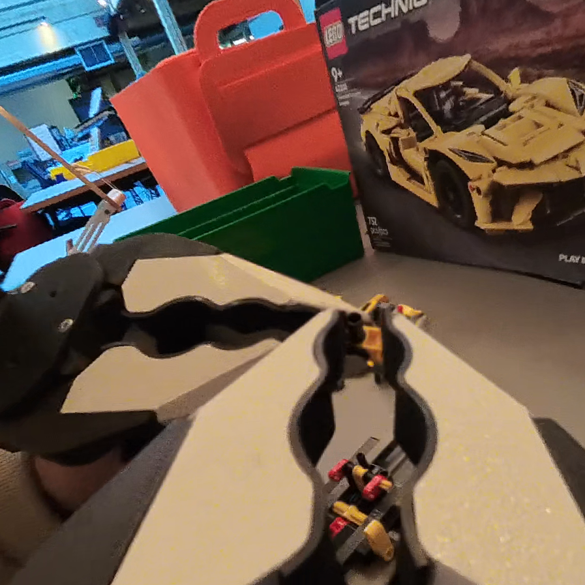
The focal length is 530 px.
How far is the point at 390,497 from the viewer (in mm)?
265

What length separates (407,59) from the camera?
1.639ft

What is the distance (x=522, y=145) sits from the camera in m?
0.417

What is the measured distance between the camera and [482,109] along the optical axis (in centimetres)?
44.1

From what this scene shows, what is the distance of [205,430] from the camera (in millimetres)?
93

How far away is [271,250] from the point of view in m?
0.625

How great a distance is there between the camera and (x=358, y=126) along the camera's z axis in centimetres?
60.2
